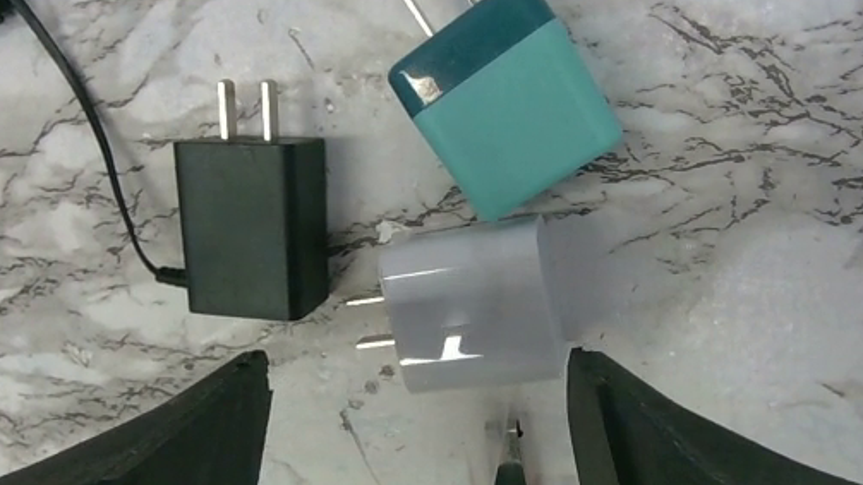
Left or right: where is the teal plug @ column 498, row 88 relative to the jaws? Right
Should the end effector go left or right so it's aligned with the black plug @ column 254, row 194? Left
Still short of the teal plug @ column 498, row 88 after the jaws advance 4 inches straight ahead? No
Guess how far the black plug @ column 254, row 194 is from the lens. 6.9 inches
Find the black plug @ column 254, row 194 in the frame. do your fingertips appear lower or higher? Lower
